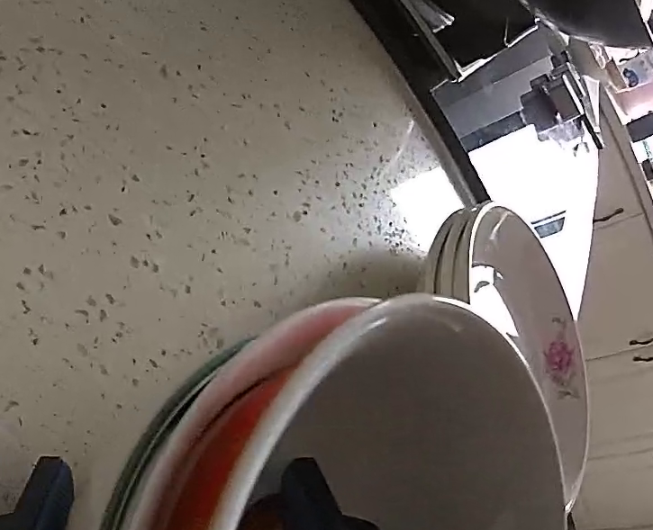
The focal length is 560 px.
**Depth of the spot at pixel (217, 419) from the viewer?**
8.3 cm from the camera.

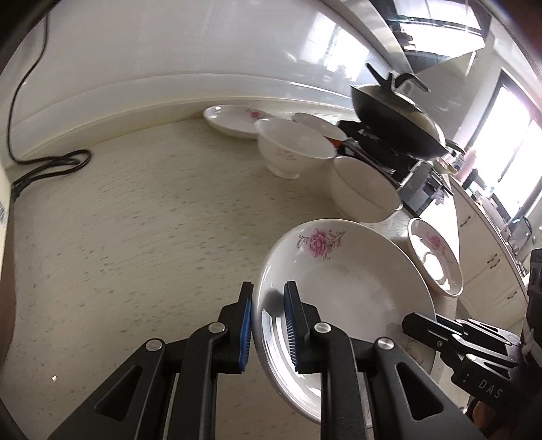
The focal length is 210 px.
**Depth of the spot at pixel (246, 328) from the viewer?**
8.0 cm from the camera.

